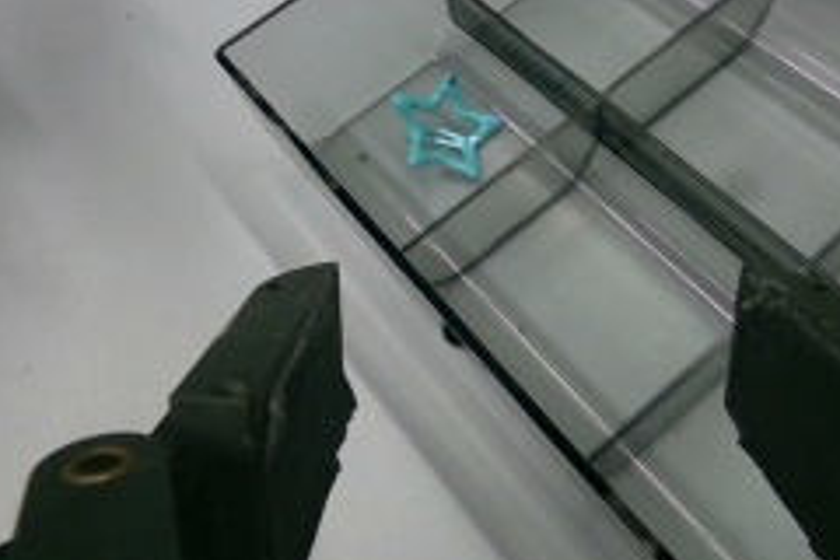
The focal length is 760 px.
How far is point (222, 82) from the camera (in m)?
0.231
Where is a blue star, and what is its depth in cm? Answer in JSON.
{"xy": [442, 145], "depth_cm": 20.3}
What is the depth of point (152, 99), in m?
0.234
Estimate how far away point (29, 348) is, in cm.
20.0
